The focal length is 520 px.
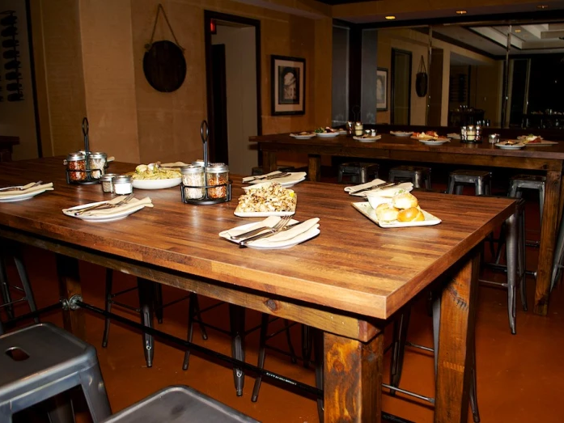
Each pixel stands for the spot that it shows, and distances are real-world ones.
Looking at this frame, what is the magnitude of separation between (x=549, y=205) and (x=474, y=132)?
116 centimetres

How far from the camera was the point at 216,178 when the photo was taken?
200cm

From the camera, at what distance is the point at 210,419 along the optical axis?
1194 mm

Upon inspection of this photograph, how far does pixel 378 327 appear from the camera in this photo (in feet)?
3.90

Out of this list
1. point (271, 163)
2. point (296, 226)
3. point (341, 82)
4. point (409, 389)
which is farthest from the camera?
point (341, 82)

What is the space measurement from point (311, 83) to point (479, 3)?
284 cm

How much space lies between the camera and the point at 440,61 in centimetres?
878

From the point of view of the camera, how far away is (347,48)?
880 centimetres

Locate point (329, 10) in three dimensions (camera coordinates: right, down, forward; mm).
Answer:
(765, -3223, 8282)

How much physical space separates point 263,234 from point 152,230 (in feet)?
1.26

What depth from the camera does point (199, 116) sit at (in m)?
6.90

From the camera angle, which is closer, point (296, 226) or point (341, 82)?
point (296, 226)

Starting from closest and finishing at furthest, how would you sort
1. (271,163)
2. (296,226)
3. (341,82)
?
(296,226), (271,163), (341,82)

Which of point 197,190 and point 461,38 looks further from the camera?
point 461,38

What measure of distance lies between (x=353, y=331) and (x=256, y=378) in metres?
1.34

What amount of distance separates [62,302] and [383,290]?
2.19 metres

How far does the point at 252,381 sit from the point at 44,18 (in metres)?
4.88

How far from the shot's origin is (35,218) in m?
1.80

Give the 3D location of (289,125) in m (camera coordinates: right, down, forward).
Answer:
(0.12, -1.37, 8.31)

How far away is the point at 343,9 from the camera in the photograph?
8.19m

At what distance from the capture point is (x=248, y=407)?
2.33 m

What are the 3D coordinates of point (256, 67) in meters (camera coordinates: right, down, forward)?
(-0.38, -2.13, 7.67)

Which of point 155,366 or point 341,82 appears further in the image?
point 341,82
